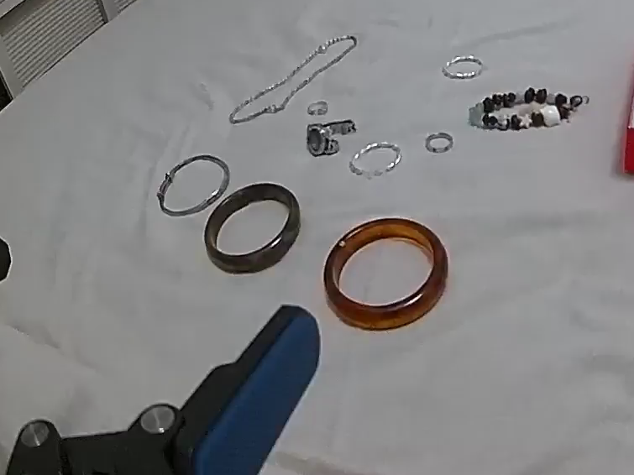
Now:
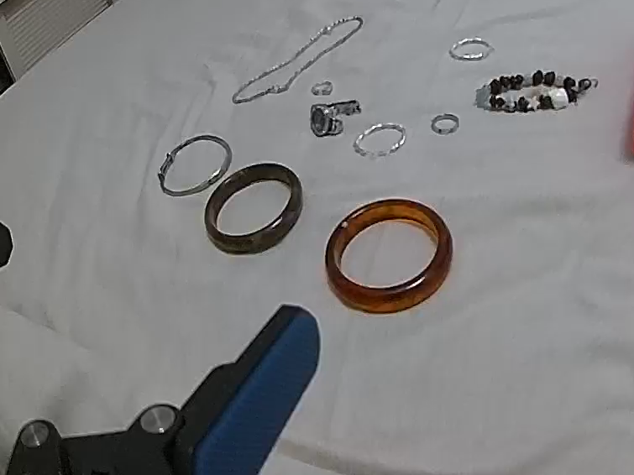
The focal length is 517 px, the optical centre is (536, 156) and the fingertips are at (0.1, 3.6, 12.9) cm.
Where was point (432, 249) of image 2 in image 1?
[428, 267]
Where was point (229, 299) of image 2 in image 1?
[229, 316]
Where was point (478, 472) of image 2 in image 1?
out of view
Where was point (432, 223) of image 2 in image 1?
[428, 241]
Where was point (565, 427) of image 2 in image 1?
[561, 439]
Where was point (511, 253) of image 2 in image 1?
[506, 270]
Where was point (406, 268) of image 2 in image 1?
[402, 286]
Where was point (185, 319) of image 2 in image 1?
[185, 336]
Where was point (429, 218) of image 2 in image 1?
[424, 236]
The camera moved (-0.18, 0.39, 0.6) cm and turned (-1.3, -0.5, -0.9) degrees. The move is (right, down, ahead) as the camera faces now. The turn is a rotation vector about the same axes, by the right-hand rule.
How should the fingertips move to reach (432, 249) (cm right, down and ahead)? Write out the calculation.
Same point in image 1: (428, 267)
Lens distortion: small
Without the rotation = (428, 267) rotated by (1.3, 0.5, 0.9) degrees = (432, 253)
Parallax in y = 253 - 249 = 4 px, too small to triangulate
Depth by eye ≈ 28.9 cm
Right of the camera ≈ -6.0 cm
Down from the camera ≈ 5.3 cm
Offset = (right, down, depth) - fingertips = (-6.0, 5.3, 28.9) - (0.1, 3.6, 12.9) = (-6.1, 1.7, 16.0) cm
Between the fingers? no
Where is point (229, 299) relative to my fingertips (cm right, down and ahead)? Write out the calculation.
Same point in image 1: (229, 316)
Lens distortion: too large to triangulate
Depth by eye ≈ 25.8 cm
Right of the camera ≈ -18.2 cm
Down from the camera ≈ 8.5 cm
Offset = (right, down, depth) - fingertips = (-18.2, 8.5, 25.8) - (0.1, 3.6, 12.9) = (-18.3, 4.9, 12.9) cm
Between the fingers? no
